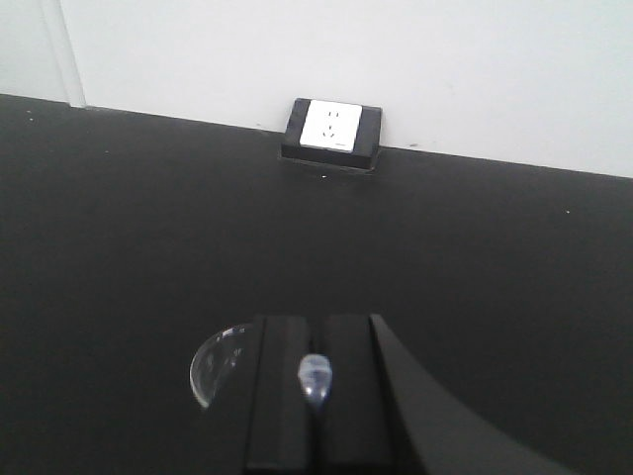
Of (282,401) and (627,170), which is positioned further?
(627,170)

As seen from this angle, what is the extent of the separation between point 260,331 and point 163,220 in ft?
1.839

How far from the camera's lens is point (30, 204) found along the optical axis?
0.659 meters

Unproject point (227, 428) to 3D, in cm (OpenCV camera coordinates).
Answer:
(-1.4, 3.3, 7.9)

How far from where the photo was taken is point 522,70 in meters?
0.697

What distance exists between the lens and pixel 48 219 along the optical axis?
631 mm

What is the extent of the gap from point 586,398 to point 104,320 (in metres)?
0.457

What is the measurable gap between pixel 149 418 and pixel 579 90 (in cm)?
67.9

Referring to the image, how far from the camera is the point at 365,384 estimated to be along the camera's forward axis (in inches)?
3.64

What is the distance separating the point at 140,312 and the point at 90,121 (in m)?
0.508

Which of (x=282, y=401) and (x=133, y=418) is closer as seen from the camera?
(x=282, y=401)

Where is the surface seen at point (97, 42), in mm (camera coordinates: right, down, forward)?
(-372, -306, 839)

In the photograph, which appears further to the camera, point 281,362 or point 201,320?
point 201,320

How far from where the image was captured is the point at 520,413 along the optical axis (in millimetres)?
418

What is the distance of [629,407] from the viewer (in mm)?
425

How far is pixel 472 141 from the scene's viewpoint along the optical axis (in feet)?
2.543

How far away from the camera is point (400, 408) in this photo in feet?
0.261
